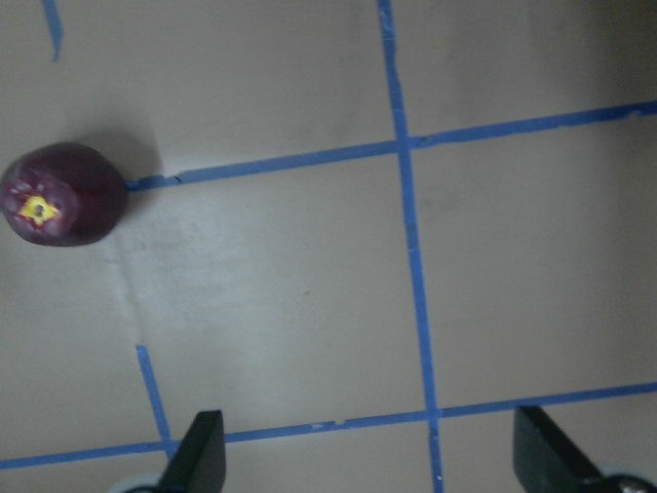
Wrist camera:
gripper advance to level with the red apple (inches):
6
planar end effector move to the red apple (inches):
7 to the left, 3 up
